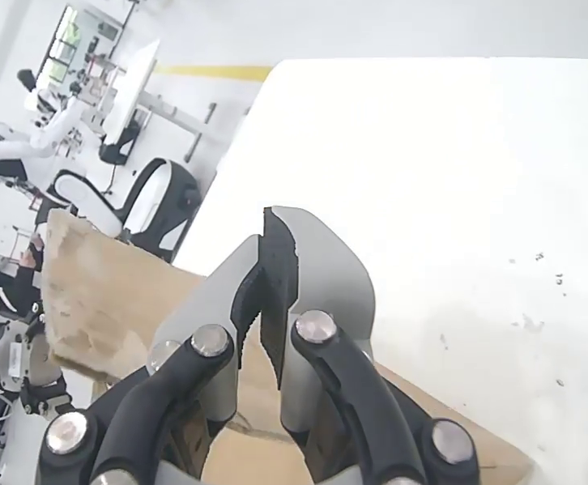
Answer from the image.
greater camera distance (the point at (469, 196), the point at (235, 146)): the point at (235, 146)
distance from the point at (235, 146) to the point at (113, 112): 1.761 m
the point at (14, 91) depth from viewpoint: 5.057 m
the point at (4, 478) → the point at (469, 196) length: 4.976 m
